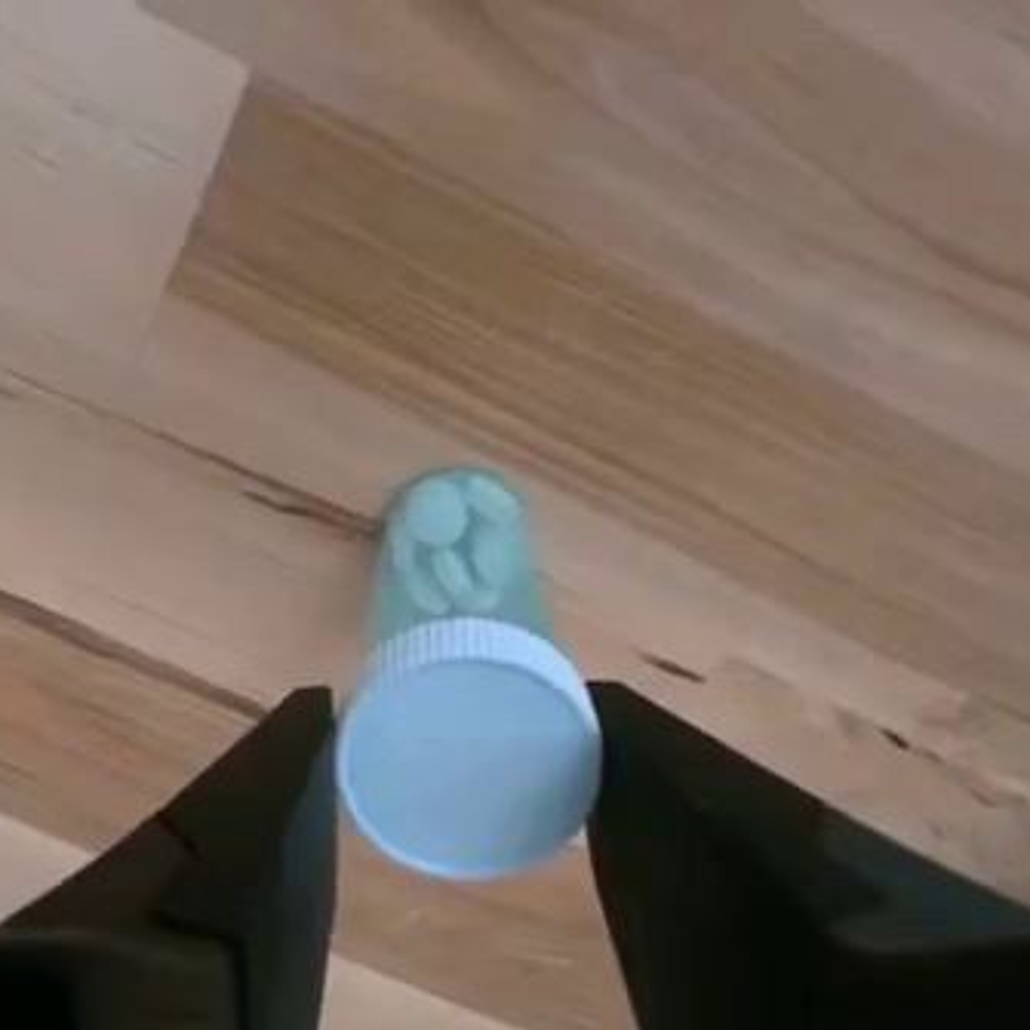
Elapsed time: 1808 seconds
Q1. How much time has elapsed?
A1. The elapsed time is 1808 seconds.

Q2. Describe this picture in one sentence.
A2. A dark two-fingered gripper is positioned around the pale lid of a translucent greenish bottle containing pills, above a wood-grain surface.

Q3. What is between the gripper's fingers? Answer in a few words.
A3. A pill bottle's lid

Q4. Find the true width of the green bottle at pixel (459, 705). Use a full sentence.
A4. The green bottle at pixel (459, 705) is roughly 2.1 centimeters across.

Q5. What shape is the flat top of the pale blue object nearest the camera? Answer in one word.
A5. Round

